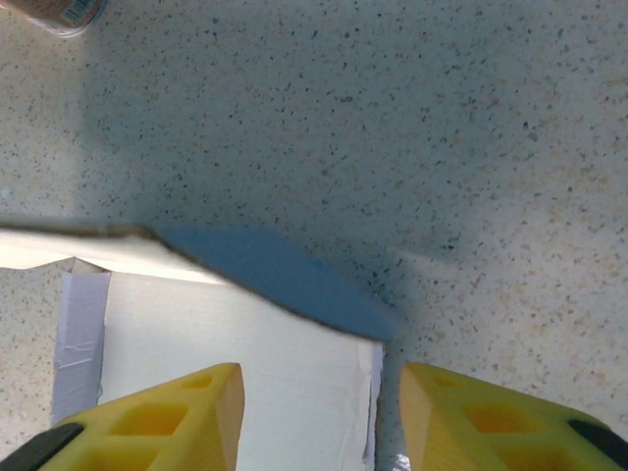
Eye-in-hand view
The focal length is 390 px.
Distance the end effector must still advance to draw level with the paper box at (162, 304)?
[A] 571 mm
[B] 143 mm
[C] 286 mm
[D] 1139 mm
B
How do I get my jaws over to the tin can at (66, 19)? Need all three directions.
[A] left 180 mm / down 93 mm / forward 243 mm
[B] left 180 mm / up 93 mm / forward 243 mm
[C] right 180 mm / up 93 mm / forward 243 mm
[D] right 180 mm / down 93 mm / forward 243 mm
B
Left or right of the gripper: the paper box at (162, 304)?
[A] right
[B] left
B
